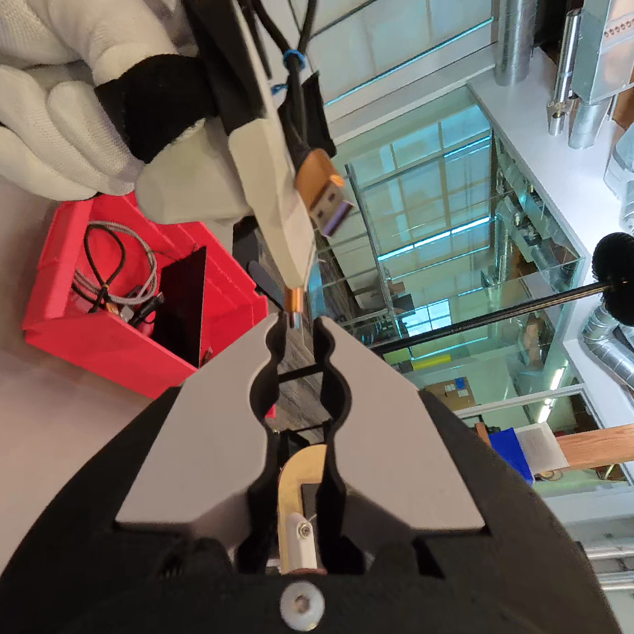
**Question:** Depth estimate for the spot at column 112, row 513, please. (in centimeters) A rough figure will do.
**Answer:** 6 cm.

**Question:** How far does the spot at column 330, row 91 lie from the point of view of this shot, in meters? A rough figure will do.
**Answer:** That's 4.95 m.

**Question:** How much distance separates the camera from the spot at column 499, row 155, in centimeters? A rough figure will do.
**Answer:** The camera is 509 cm from the spot at column 499, row 155.

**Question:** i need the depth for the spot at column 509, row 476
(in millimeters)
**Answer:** Estimated at 71 mm.

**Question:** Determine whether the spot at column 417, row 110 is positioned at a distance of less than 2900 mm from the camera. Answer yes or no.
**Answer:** no

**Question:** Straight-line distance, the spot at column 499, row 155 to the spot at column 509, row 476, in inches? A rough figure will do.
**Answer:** Just about 231 in.

